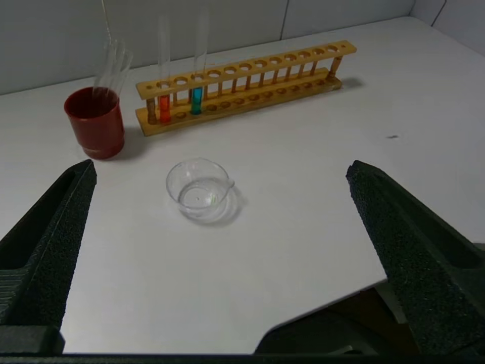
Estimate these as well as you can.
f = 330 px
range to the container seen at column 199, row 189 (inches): 19.1
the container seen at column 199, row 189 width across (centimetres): 9.1
